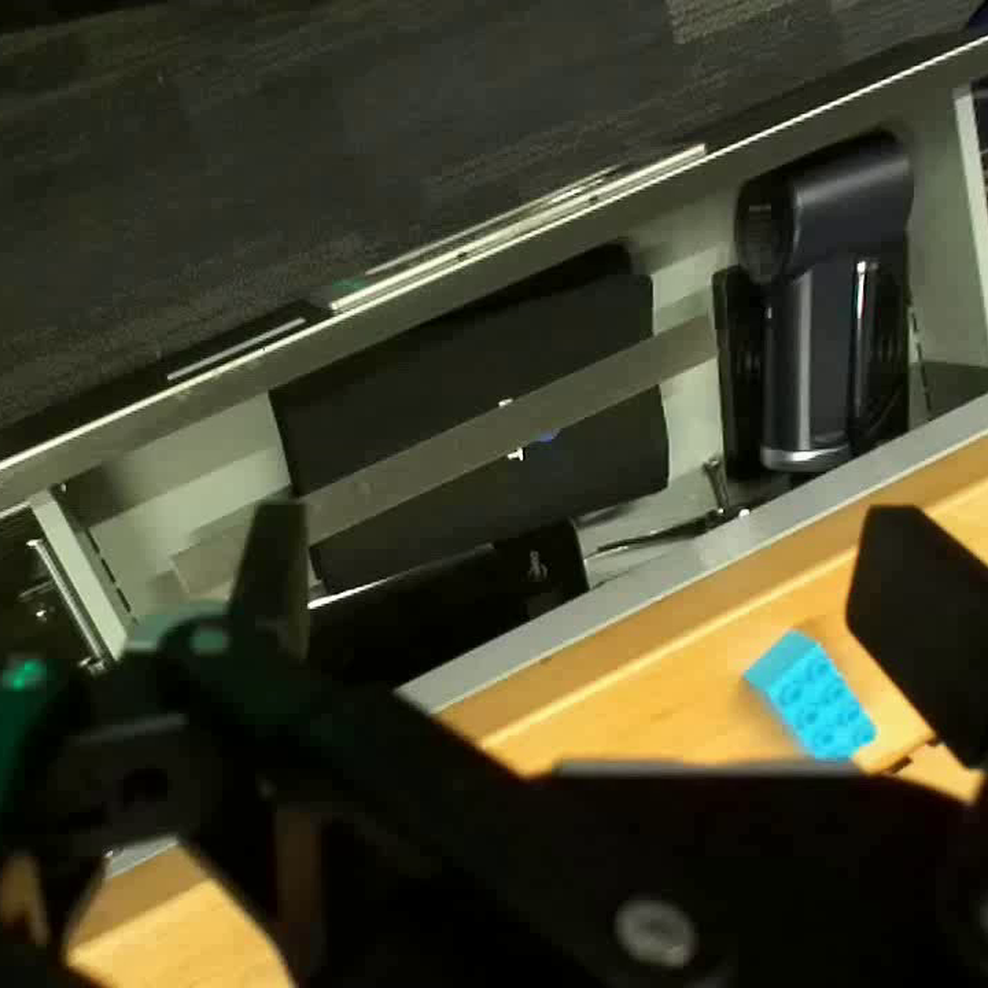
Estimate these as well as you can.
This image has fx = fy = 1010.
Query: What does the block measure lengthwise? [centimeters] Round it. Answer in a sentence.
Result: It measures roughly 6 cm.
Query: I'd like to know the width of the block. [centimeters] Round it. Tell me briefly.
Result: 3 cm
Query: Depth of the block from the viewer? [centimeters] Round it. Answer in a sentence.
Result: The depth is 45 cm.
